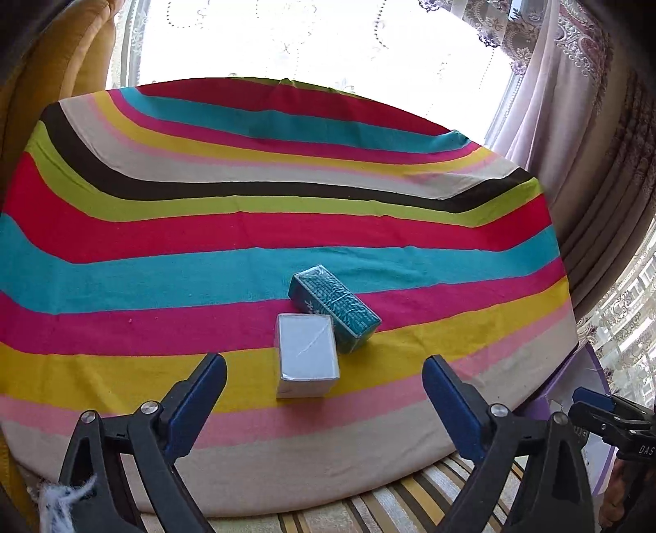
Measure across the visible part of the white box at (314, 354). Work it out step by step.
Actual size: about 3.2 cm
Opposite edges: (279, 356), (336, 354)
Apparent size = sqrt((336 - 279)^2 + (356 - 354)^2) = 57 px
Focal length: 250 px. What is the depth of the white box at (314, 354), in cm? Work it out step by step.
Depth = focal length * actual size / apparent size = 250 * 3.2 / 57 = 14.0 cm
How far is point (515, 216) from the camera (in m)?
0.389
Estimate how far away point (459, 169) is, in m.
0.481
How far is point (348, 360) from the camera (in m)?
0.183
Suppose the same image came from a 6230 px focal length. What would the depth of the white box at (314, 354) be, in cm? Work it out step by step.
Depth = focal length * actual size / apparent size = 6230 * 3.2 / 57 = 349.8 cm
